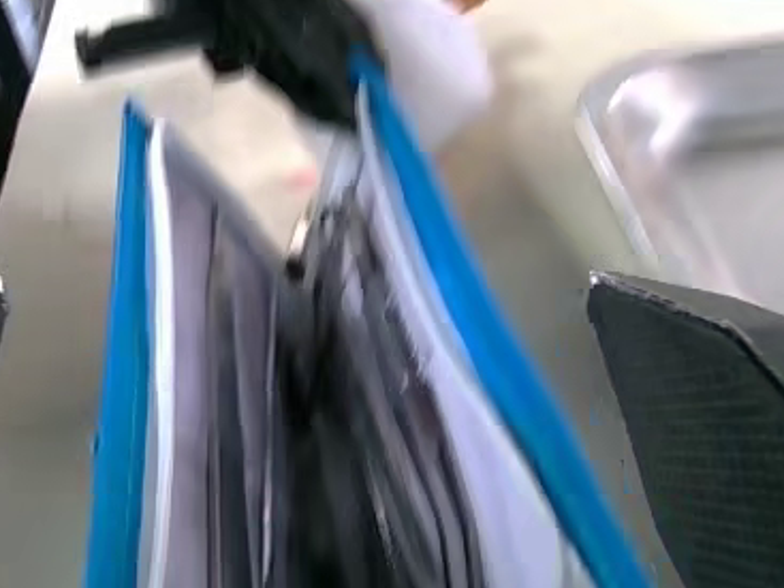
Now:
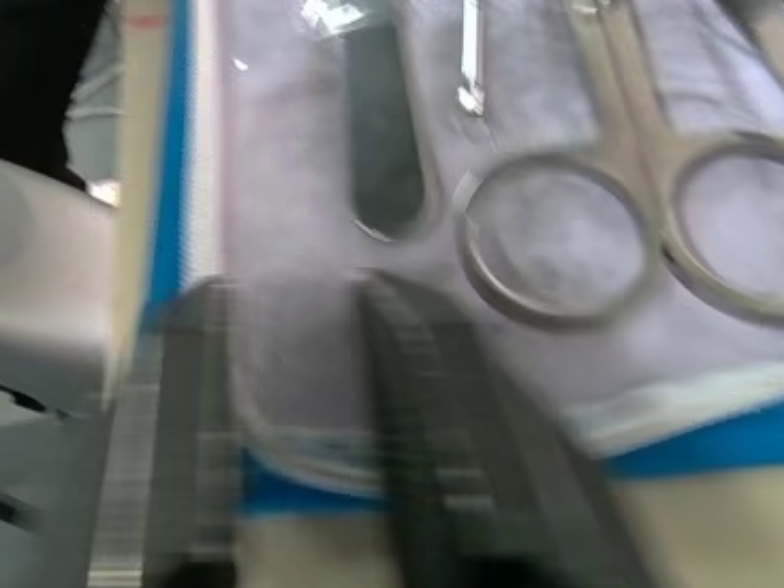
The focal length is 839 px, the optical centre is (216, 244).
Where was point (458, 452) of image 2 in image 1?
on the gripper
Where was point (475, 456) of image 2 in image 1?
on the gripper
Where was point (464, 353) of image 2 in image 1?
on the gripper
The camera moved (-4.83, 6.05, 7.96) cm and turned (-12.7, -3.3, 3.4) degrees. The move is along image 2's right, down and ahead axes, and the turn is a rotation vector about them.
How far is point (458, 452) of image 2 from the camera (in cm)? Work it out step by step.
Same point in image 1: it moves with the camera, so can't triangulate
Depth by eye: about 7.0 cm
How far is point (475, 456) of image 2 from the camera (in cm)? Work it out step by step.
Same point in image 1: it moves with the camera, so can't triangulate
Depth by eye: about 7.0 cm
